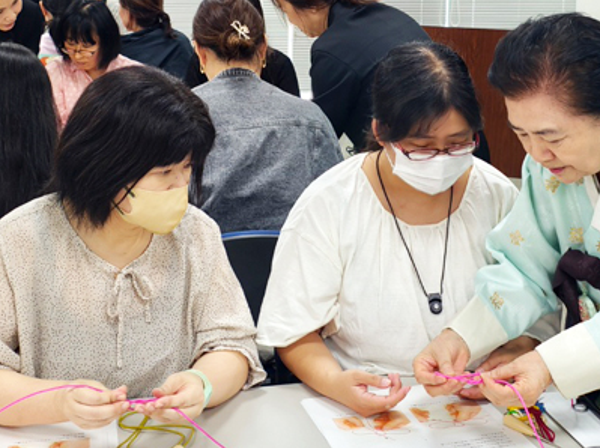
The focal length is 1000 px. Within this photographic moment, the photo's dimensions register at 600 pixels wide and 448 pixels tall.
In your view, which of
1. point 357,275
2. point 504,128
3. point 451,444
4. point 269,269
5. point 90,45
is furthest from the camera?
point 504,128

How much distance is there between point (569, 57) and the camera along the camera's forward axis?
5.29ft

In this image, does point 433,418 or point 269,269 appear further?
point 269,269

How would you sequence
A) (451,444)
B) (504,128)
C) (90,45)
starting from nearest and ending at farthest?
1. (451,444)
2. (90,45)
3. (504,128)

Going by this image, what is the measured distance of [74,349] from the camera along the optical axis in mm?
1770

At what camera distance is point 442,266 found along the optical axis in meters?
1.97

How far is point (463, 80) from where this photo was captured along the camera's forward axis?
72.4 inches

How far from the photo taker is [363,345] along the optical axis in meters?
1.96

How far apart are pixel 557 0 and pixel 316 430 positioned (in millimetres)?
5851

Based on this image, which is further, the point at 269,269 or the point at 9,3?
the point at 9,3

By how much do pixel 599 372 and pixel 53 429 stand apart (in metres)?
0.89

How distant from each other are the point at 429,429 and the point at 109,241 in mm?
641

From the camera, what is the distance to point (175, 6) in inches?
247

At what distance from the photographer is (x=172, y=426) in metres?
1.67

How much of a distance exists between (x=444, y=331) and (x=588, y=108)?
500 millimetres

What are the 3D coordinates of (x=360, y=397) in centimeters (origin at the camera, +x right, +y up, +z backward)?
(10, -29, -170)

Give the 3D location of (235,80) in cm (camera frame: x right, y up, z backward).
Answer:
(-18, 41, -281)

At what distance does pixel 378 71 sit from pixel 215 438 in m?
0.75

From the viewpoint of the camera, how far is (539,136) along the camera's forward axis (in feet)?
5.53

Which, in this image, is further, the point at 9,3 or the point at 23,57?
the point at 9,3

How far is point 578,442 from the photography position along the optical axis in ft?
5.39

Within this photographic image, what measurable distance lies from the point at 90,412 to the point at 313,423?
39 centimetres

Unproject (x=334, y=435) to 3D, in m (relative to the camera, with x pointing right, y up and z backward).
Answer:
(0.06, -0.34, -1.65)
